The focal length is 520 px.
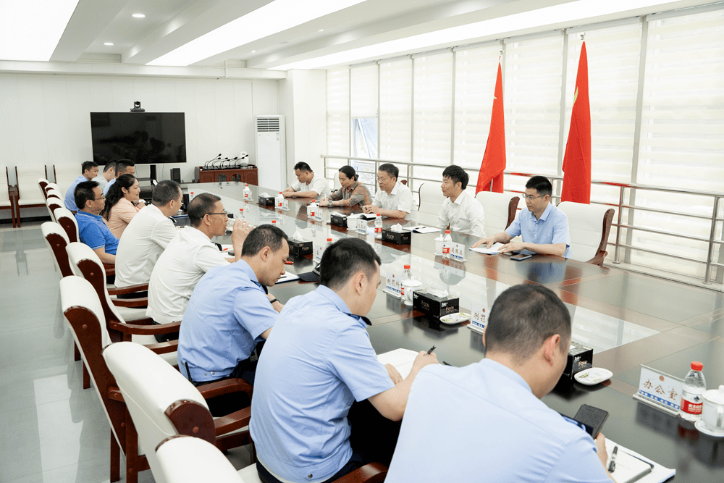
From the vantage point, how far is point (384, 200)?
18.4 ft

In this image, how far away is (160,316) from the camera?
2.89 m

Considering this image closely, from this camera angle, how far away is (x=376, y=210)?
5.22 meters

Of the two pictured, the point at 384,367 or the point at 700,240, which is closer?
the point at 384,367

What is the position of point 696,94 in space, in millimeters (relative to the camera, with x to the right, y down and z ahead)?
(3367, -1478, 5246)

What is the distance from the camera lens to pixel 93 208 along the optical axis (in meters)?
4.26

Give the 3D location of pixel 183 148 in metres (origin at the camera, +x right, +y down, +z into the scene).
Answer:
(-3.56, -1.86, 10.41)

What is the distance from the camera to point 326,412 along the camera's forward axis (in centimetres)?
152

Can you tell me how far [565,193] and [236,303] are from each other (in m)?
4.67

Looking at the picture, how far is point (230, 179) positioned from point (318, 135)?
6.78 ft

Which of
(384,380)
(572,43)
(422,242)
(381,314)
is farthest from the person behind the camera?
(572,43)

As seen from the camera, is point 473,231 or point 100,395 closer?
point 100,395

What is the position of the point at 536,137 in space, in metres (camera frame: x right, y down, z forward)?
(2.29, -1.37, 6.86)

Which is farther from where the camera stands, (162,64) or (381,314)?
(162,64)

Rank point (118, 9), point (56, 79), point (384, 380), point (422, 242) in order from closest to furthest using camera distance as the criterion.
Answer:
point (384, 380), point (422, 242), point (118, 9), point (56, 79)

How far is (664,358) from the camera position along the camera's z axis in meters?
2.04

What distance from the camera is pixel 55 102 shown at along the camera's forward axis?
9.48 metres

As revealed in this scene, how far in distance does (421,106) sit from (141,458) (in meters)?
7.59

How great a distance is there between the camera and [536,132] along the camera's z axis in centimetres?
684

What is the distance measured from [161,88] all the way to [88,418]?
8.74 metres

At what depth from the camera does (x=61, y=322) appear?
4.46 meters

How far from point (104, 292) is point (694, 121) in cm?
558

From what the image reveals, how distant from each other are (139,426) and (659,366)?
1.81 m
